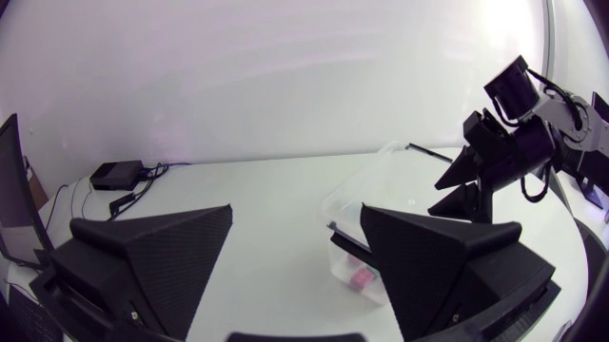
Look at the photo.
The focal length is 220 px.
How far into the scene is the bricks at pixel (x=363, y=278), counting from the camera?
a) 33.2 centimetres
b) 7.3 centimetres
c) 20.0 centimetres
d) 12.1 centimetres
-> a)
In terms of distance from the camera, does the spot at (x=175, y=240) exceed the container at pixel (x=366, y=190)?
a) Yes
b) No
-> b)
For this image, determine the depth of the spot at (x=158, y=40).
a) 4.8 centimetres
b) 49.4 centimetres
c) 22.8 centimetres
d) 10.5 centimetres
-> b)
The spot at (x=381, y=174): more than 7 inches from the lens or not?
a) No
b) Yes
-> b)
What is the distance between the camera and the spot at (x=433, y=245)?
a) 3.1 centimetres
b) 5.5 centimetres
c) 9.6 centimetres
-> b)
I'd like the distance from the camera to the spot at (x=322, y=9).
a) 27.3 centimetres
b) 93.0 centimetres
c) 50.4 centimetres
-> c)
